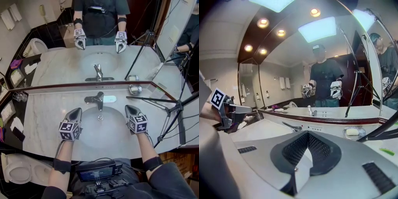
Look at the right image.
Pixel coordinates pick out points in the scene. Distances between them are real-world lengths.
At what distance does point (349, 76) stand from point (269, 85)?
212.5 cm

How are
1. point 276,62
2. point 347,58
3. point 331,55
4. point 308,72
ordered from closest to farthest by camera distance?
point 347,58 < point 331,55 < point 276,62 < point 308,72

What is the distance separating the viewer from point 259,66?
1.28 meters

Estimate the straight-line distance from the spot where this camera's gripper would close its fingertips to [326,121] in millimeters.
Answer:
238

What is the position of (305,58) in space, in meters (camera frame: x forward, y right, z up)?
(1.727, 0.212, 1.381)

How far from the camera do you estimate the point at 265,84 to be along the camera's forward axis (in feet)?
4.71

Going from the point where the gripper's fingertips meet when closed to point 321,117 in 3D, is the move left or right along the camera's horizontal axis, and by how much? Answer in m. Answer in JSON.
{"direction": "right", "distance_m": 0.123}

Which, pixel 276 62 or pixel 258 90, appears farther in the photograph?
pixel 276 62

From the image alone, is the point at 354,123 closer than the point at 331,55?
Yes

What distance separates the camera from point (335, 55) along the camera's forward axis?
122.2cm

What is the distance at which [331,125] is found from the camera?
274 millimetres

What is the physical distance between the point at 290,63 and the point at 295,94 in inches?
46.13

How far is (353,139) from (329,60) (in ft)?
3.16

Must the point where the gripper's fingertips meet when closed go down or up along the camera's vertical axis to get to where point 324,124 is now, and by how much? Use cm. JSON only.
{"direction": "down", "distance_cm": 9.1}

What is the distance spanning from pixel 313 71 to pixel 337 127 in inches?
34.26

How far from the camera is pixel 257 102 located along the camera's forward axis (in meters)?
1.30

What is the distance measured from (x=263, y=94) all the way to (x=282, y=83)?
0.66 m

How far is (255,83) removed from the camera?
1250 millimetres

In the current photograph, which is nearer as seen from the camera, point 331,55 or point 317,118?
point 317,118

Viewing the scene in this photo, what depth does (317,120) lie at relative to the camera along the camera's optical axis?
320 mm

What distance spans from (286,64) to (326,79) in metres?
1.75

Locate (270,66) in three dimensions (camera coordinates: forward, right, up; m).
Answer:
(1.531, -0.823, 0.922)

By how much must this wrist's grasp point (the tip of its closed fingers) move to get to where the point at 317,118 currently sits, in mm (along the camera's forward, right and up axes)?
(222, 97, -59)

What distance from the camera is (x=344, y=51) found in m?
1.07

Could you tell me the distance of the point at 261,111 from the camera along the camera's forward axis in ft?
2.74

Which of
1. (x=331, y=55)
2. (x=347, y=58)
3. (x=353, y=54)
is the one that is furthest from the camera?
(x=331, y=55)

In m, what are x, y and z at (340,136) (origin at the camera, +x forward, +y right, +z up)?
(0.246, 0.234, -0.217)
